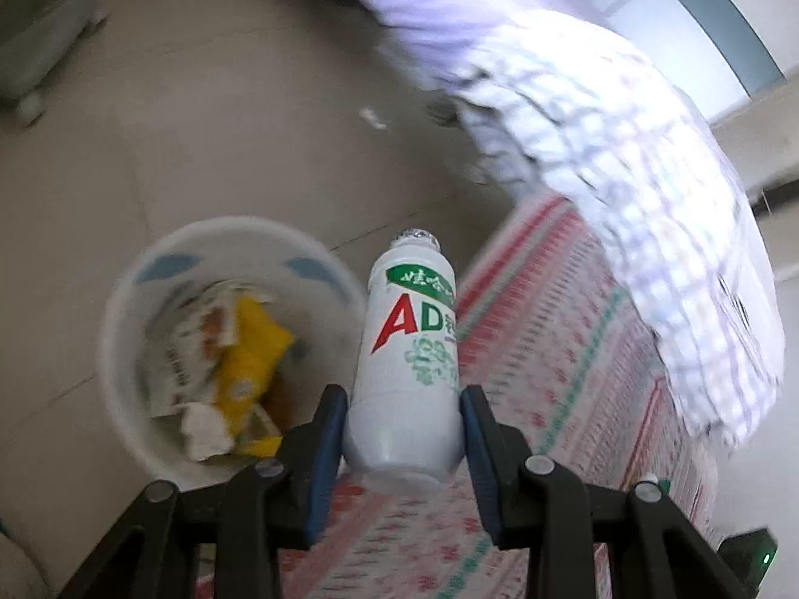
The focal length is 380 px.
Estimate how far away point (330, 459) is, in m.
0.087
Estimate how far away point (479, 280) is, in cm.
32.2
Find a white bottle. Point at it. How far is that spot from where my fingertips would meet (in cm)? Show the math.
Where the fingertips would meet: pixel (401, 400), depth ~ 13.1 cm
White bottle: pixel (402, 440), depth ~ 9.3 cm
Forward = object depth - fingertip depth = 9.3 - 13.1 = -3.8 cm
Right of the fingertips ~ 0.0 cm
Down from the fingertips ~ 0.1 cm
Total distance = sqrt(forward**2 + right**2 + down**2) = sqrt((-3.8)**2 + 0.0**2 + 0.1**2) = 3.8 cm
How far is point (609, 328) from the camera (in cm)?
40.6
